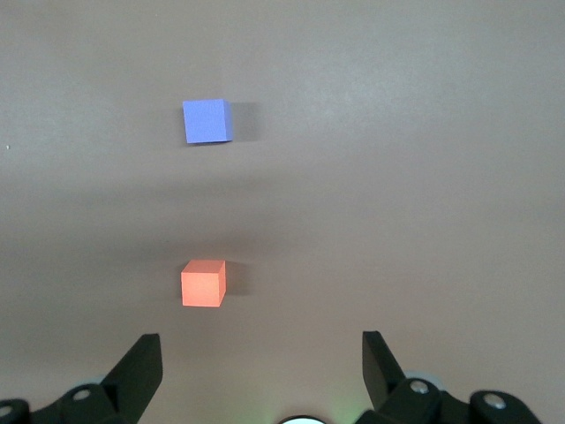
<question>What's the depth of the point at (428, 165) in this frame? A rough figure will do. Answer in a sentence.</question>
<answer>Along the camera's viewing axis, the point at (428, 165) is 56 cm out.</answer>
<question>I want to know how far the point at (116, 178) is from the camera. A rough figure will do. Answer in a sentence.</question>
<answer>In this image, the depth of the point at (116, 178) is roughly 58 cm.</answer>
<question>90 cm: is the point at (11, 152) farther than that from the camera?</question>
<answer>No.</answer>
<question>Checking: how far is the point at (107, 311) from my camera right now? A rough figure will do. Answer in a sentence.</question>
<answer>From where the picture was taken, the point at (107, 311) is about 64 cm away.</answer>
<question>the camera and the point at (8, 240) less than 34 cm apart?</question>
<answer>No.</answer>
